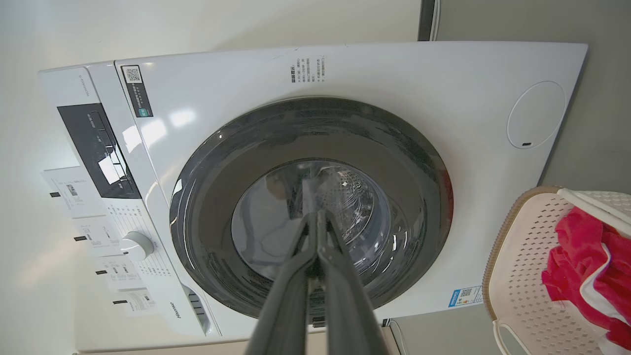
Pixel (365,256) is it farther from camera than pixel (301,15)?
Nope.
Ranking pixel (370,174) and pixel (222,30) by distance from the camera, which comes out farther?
Pixel (222,30).
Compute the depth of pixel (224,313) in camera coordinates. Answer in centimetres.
59.8 cm.
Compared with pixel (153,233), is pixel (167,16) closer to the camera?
Nope.
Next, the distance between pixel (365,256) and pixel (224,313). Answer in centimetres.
38.1 cm.
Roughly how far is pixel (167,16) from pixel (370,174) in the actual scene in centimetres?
80.6 cm.
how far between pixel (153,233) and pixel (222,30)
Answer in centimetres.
66.6 cm.
